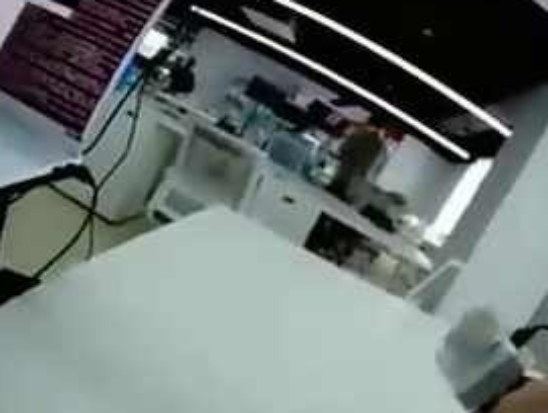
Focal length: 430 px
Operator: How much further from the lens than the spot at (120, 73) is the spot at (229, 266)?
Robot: 365 mm
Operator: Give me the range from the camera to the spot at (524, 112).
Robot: 3074 mm
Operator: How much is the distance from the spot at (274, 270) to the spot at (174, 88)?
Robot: 5491 mm
